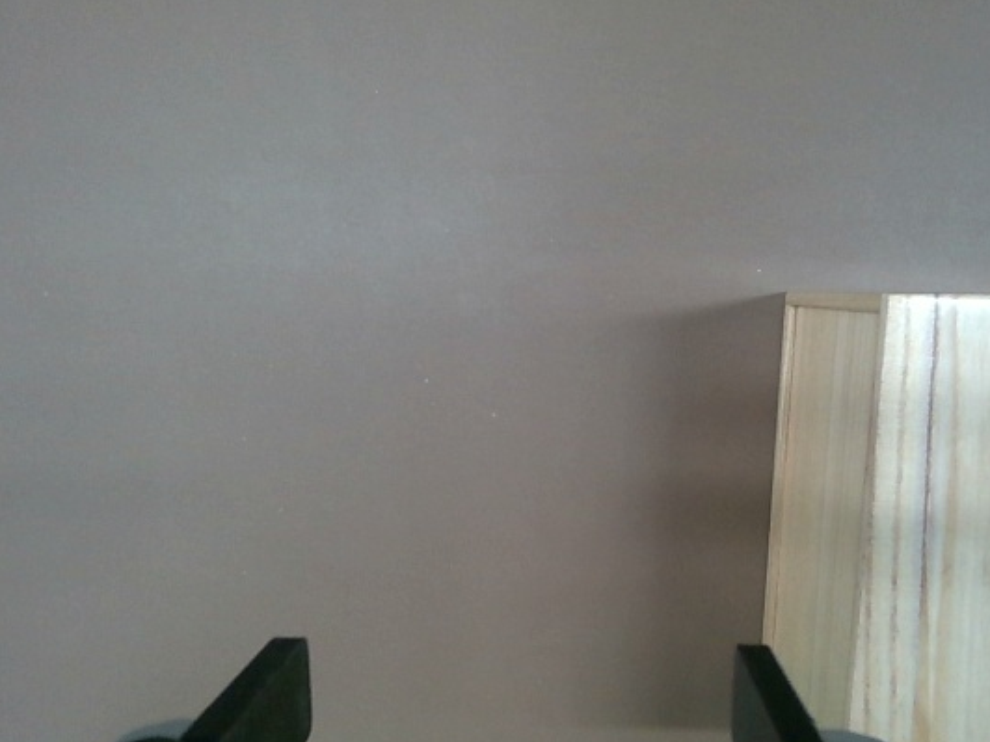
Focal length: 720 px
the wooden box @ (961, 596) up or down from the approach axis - down
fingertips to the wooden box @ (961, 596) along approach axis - 263 millimetres
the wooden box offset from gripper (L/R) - right 247 millimetres
